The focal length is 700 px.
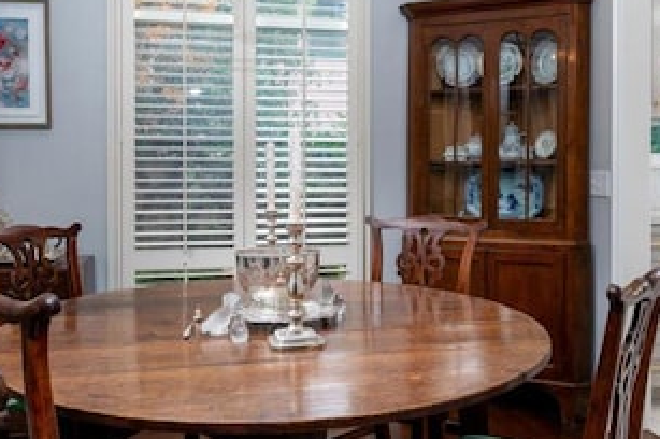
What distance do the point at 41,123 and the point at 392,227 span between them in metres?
1.74

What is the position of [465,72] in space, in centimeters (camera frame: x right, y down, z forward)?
(67, -73, 338)

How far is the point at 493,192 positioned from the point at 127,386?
228 cm

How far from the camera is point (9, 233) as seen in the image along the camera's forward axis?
2322 millimetres

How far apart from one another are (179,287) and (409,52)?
1765mm

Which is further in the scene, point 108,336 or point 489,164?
point 489,164

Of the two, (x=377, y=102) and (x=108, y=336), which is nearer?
(x=108, y=336)

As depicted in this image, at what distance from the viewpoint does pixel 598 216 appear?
3.07 meters

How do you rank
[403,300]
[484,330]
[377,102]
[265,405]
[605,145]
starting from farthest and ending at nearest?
[377,102], [605,145], [403,300], [484,330], [265,405]

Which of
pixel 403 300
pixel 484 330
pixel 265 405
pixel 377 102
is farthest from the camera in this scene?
pixel 377 102

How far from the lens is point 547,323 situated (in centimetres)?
315

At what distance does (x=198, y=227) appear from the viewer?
346cm

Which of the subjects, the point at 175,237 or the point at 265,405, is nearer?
the point at 265,405

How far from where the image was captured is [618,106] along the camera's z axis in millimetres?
2880

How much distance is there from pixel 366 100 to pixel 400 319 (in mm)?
1842

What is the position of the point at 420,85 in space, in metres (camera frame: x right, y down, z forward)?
(0.46, -0.68, 3.43)

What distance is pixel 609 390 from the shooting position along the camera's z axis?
1216mm

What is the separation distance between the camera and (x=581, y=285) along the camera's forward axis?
10.2 ft

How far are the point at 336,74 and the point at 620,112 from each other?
139cm

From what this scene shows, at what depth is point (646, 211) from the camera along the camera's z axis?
296 centimetres

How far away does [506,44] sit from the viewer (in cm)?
323

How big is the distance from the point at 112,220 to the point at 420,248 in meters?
1.56

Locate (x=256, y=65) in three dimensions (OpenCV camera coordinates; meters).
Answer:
(-0.35, -0.76, 3.43)
